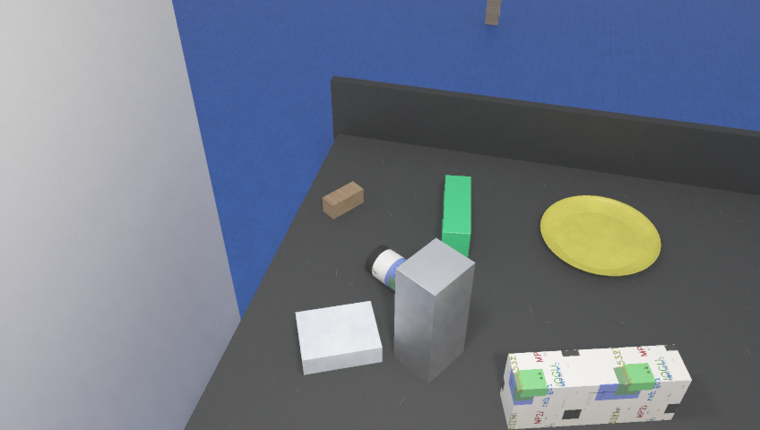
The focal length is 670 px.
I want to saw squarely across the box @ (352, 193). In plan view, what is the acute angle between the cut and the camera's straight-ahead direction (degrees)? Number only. 41
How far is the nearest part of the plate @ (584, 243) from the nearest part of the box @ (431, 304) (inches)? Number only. 9.9
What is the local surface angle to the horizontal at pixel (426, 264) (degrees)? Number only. 0
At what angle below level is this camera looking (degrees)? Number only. 42
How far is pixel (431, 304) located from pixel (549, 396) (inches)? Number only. 7.8
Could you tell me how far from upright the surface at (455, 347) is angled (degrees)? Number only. 0
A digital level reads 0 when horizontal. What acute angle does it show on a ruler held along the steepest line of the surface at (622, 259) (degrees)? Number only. 0
